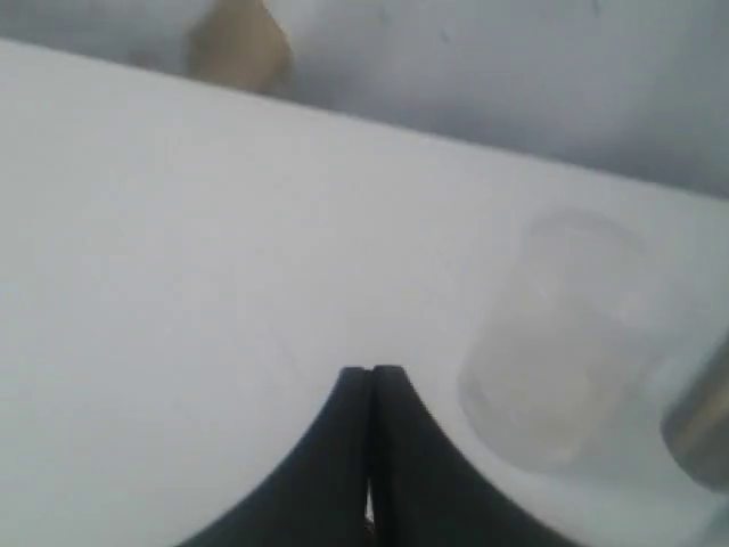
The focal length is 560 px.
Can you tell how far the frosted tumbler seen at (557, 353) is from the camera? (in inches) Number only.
12.5

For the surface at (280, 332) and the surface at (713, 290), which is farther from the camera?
surface at (713, 290)

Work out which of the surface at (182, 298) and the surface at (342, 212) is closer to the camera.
surface at (182, 298)

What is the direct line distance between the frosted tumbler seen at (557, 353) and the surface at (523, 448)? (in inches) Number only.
3.5

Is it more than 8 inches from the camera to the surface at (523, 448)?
Yes.

